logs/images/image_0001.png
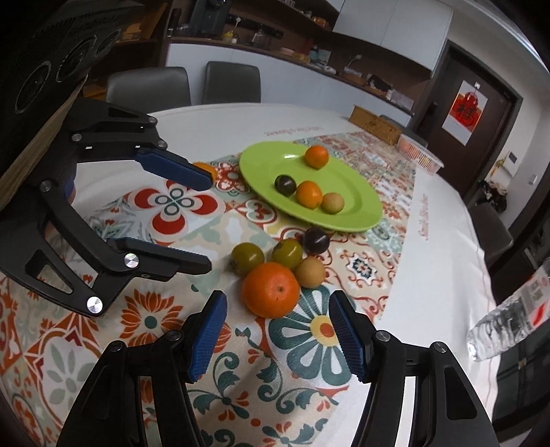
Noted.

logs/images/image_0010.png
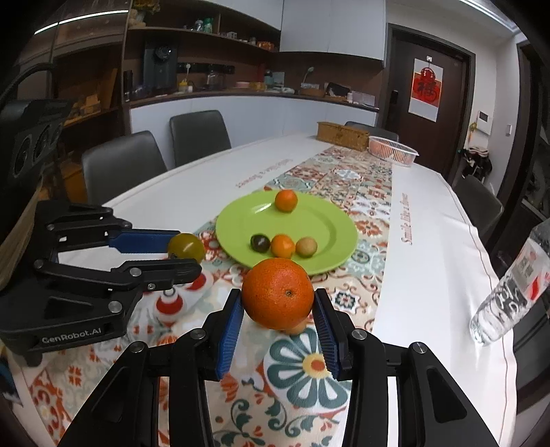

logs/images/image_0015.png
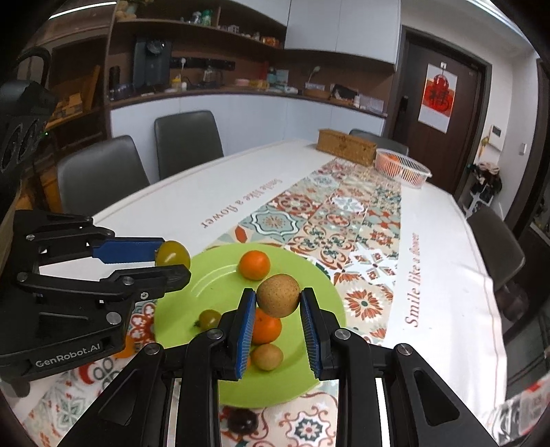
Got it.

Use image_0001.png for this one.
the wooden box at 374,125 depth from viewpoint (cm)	85.1
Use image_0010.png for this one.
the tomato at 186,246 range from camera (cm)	13.7
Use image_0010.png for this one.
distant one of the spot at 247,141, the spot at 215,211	spot at 247,141
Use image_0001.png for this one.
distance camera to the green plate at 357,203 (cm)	30.3
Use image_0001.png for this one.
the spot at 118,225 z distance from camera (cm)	16.9
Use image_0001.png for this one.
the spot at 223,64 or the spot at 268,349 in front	spot at 268,349
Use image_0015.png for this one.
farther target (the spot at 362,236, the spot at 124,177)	spot at 124,177
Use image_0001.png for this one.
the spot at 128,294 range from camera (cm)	13.1
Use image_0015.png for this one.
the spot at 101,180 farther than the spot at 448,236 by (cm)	12.2
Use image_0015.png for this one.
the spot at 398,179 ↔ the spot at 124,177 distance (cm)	109.1
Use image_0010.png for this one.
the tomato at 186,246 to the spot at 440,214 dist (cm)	62.4
